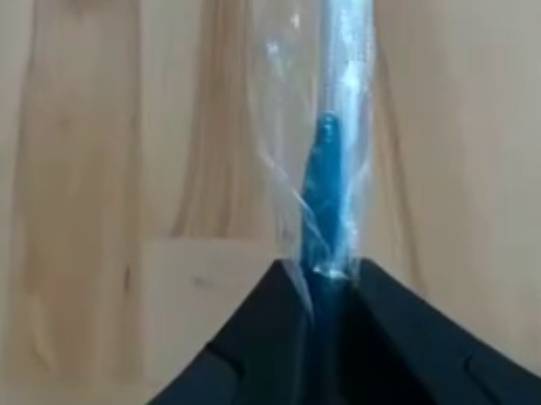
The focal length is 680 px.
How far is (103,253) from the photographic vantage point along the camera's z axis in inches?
9.09

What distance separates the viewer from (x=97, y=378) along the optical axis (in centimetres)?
21.6

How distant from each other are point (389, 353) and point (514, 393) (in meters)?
0.02

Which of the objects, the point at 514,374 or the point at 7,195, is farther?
the point at 7,195

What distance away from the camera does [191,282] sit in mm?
234

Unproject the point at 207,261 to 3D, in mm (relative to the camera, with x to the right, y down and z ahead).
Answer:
(-22, 20, 237)

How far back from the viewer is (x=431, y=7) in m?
0.30

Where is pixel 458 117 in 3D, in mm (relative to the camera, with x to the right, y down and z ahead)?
(78, -35, 280)

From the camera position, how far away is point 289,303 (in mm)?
88

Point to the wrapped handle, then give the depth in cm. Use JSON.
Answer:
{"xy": [320, 239], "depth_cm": 9.7}

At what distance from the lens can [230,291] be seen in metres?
0.24

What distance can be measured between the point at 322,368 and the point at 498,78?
231 millimetres

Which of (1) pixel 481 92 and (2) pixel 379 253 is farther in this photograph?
(1) pixel 481 92

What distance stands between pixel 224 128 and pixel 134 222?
50 mm

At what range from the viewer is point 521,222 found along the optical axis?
26.9cm

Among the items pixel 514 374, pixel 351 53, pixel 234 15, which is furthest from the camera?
pixel 234 15

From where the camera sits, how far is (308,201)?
98 millimetres

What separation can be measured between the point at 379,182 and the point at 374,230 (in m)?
0.02
